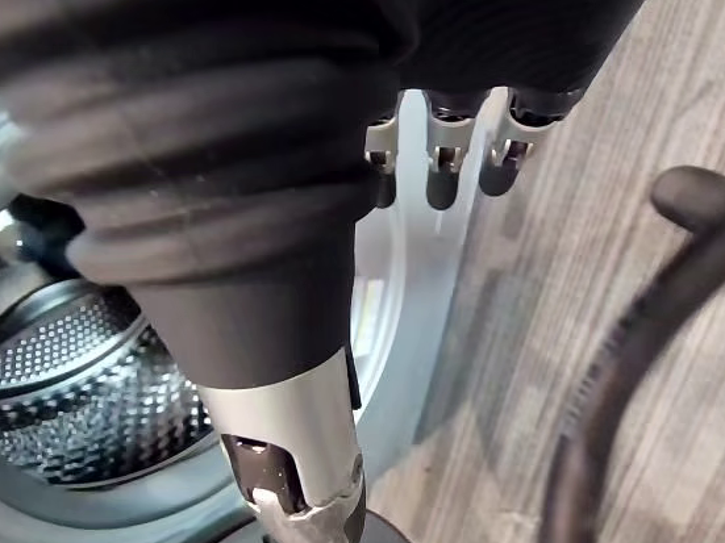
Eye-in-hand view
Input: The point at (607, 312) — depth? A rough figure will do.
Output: 20in
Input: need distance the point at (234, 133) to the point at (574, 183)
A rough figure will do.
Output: 22in
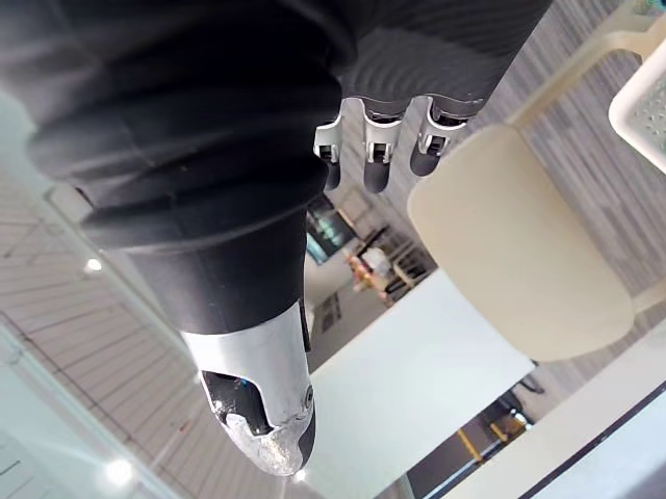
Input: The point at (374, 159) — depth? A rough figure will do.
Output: 8in
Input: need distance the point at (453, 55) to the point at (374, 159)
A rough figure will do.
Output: 5in
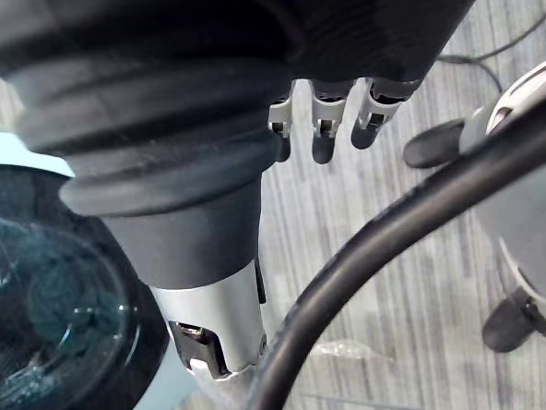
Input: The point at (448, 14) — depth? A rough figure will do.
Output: 3in
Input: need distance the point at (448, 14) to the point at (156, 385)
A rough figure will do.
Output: 25in
